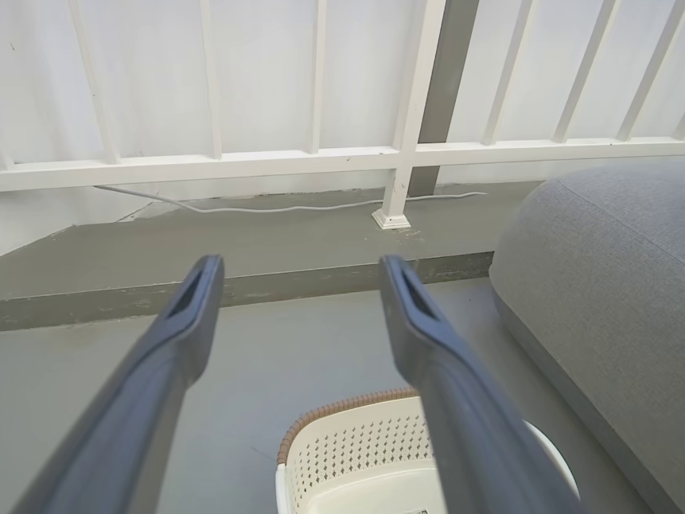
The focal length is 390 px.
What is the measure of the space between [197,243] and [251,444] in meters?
0.430

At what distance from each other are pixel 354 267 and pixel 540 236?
32.5 cm

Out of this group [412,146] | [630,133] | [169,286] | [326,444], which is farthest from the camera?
[630,133]

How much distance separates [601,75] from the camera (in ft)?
3.604

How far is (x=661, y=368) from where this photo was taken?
463mm

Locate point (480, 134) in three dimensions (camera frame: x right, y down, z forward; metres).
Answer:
(0.381, -0.345, 1.136)

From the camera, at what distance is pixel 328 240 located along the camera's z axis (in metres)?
0.856

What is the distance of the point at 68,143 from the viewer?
730mm

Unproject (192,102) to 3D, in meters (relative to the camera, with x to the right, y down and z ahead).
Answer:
(-0.346, -0.362, 0.860)

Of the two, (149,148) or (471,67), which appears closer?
(149,148)

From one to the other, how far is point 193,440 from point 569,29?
1.238 meters

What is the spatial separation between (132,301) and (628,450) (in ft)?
2.535

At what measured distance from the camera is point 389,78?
97.7 centimetres

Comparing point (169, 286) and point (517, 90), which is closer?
point (169, 286)

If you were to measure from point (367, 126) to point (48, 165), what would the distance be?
2.422 feet

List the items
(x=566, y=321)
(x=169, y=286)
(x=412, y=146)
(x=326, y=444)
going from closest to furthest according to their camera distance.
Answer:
(x=326, y=444)
(x=566, y=321)
(x=169, y=286)
(x=412, y=146)

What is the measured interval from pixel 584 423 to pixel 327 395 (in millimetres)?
394

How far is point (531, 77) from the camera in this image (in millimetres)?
1071

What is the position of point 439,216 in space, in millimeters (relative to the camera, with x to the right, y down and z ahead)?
(234, -101, 991)

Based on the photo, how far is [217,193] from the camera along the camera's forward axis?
1.006 m

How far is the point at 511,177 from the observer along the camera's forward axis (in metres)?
1.216

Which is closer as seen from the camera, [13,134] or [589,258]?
[589,258]

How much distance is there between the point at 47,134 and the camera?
26.90 inches
